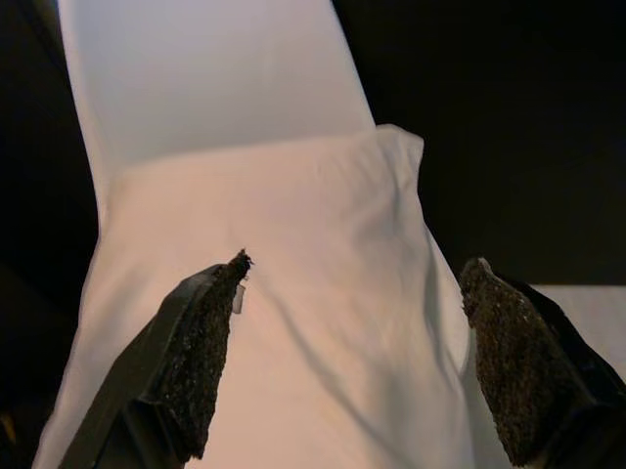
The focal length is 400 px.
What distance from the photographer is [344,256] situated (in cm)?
32.7

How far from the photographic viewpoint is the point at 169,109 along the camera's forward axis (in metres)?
0.518

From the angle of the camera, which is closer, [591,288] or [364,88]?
[364,88]

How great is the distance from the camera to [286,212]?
1.197 ft

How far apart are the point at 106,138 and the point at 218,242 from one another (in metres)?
0.278

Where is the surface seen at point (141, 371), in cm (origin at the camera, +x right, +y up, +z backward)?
(-3.0, -2.5, -7.1)

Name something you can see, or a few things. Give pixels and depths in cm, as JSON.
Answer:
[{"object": "pillow", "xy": [313, 254], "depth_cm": 32.9}]

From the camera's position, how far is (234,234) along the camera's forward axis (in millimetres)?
352

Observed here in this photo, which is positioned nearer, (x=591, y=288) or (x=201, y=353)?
(x=201, y=353)

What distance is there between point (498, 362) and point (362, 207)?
0.287 m

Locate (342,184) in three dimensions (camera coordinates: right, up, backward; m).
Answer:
(0.032, 0.046, -0.398)

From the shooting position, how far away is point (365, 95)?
57.2 centimetres

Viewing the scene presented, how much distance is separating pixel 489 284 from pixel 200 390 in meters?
0.072

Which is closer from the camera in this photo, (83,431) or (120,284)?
(83,431)

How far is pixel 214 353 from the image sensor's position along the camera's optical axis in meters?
0.092

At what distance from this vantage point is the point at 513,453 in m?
0.084

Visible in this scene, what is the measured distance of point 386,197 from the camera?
39.6cm

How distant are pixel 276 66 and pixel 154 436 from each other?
507 millimetres
